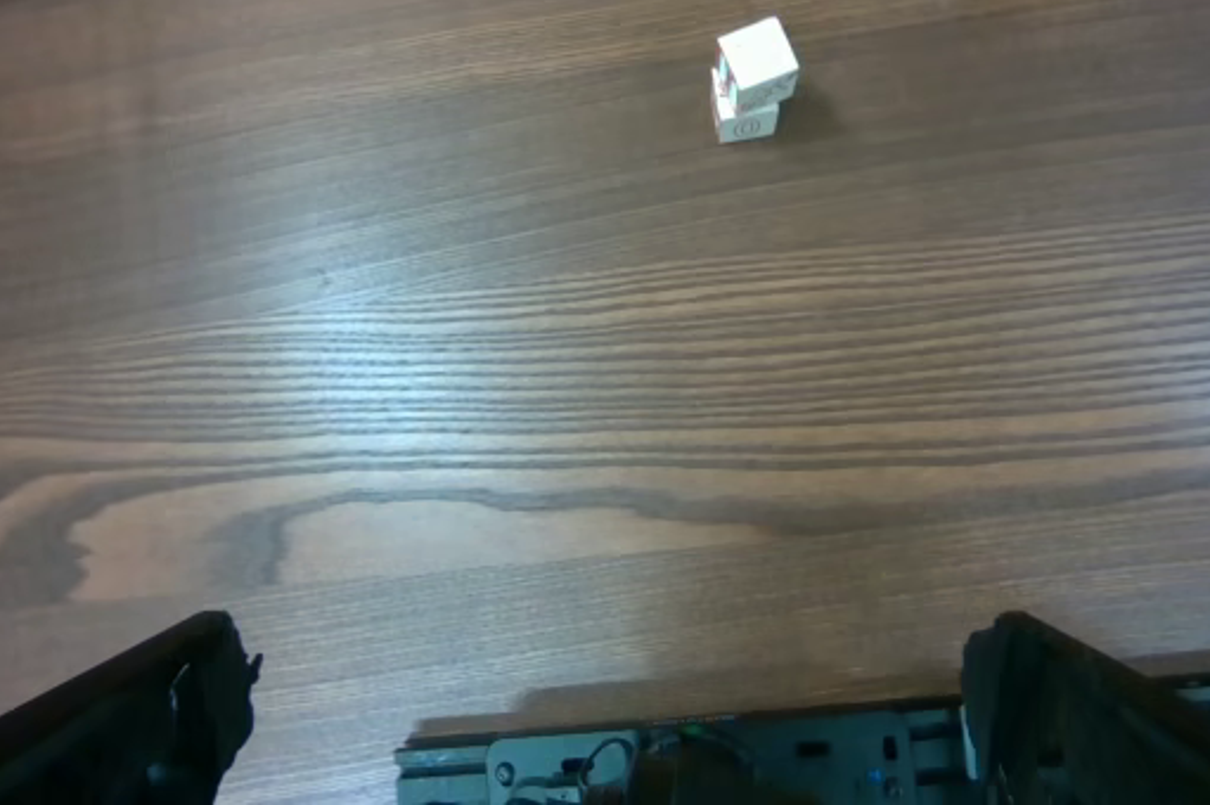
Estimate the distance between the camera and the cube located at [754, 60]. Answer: Roughly 36.1 cm from the viewpoint.
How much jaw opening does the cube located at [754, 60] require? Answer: Maybe 3.4 cm.
